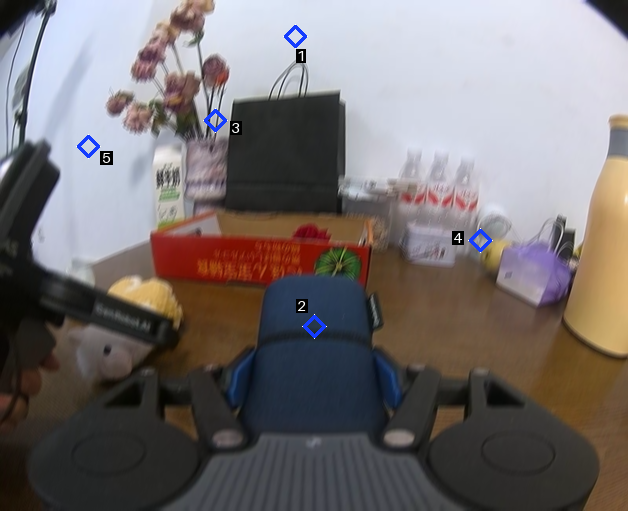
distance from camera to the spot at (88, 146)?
31.3 inches
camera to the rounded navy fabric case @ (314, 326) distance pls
5.4 inches
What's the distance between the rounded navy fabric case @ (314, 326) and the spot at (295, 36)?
30.1 inches
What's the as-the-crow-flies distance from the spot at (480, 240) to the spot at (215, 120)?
28.9 inches
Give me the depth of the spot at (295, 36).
21.3 inches
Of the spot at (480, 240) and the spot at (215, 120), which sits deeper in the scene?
the spot at (215, 120)
